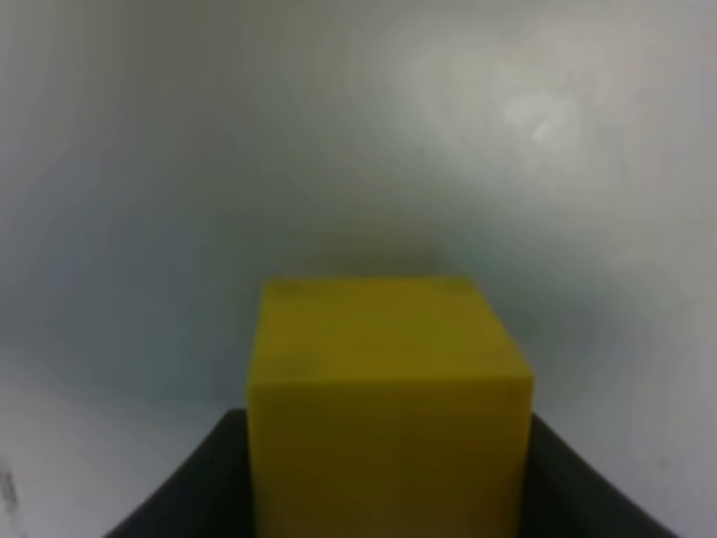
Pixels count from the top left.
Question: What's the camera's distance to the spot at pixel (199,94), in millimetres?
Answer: 139 millimetres

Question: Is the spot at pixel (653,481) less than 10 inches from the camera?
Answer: yes

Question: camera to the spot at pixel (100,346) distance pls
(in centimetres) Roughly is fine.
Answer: 16 centimetres

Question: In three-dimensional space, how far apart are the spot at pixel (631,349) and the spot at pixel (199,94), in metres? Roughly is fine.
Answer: 0.11 metres

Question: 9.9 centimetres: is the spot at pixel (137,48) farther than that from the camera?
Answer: yes

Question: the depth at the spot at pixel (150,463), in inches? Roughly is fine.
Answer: 7 inches

